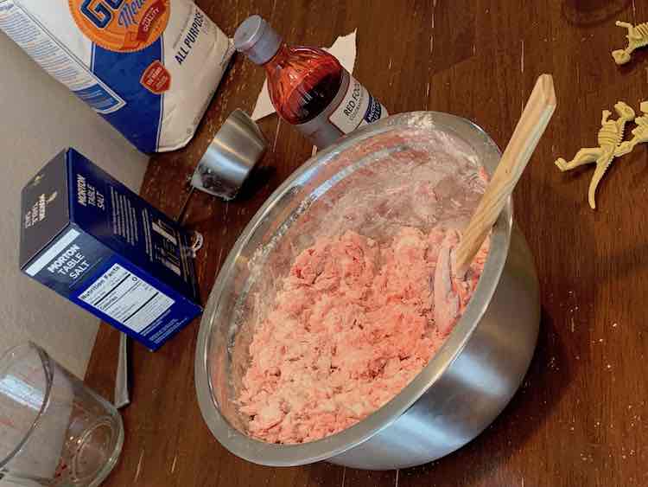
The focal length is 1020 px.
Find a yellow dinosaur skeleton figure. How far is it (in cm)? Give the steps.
Location: (604, 147)
Edges: (589, 205), (642, 104)
Apparent size = sqrt((642 - 589)^2 + (205 - 104)^2) = 114 px
Physical size: about 7.5 cm
Depth = focal length * physical size / apparent size = 1020 * 7.5 / 114 = 67.1 cm
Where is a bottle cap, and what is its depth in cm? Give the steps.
Location: (257, 40)
Edges: (241, 23), (272, 56)
Apparent size = sqrt((272 - 241)^2 + (56 - 23)^2) = 45 px
Physical size: about 3.2 cm
Depth = focal length * physical size / apparent size = 1020 * 3.2 / 45 = 72.5 cm
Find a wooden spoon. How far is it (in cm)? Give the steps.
Location: (508, 168)
Edges: (458, 272), (553, 80)
Apparent size = sqrt((553 - 458)^2 + (272 - 80)^2) = 214 px
Physical size: about 11.4 cm
Depth = focal length * physical size / apparent size = 1020 * 11.4 / 214 = 54.3 cm
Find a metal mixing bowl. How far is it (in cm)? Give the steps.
Location: (449, 372)
Edges: (198, 341), (537, 297)
Apparent size = sqrt((537 - 198)^2 + (341 - 297)^2) = 342 px
Physical size: about 20.4 cm
Depth = focal length * physical size / apparent size = 1020 * 20.4 / 342 = 60.8 cm
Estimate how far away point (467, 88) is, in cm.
78.5
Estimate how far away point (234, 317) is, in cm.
72.9
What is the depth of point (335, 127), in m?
0.75
